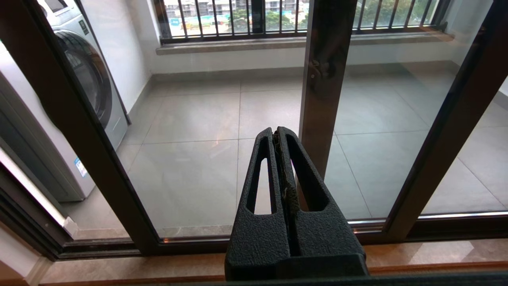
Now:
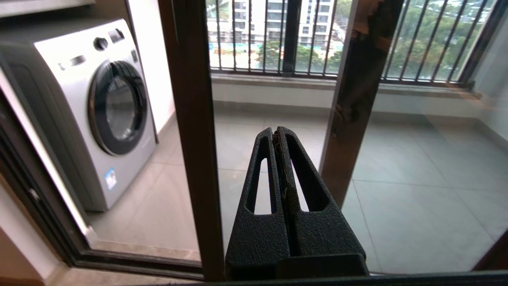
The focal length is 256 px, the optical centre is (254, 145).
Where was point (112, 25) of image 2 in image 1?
out of view
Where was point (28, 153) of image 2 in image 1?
out of view
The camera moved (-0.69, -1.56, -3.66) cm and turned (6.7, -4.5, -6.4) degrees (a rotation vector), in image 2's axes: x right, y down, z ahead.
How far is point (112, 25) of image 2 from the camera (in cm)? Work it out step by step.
Match in image 1: out of view, so can't triangulate
Depth by eye ≈ 113.8 cm
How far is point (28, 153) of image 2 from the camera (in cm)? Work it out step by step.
Match in image 1: out of view, so can't triangulate
Depth by eye ≈ 76.7 cm
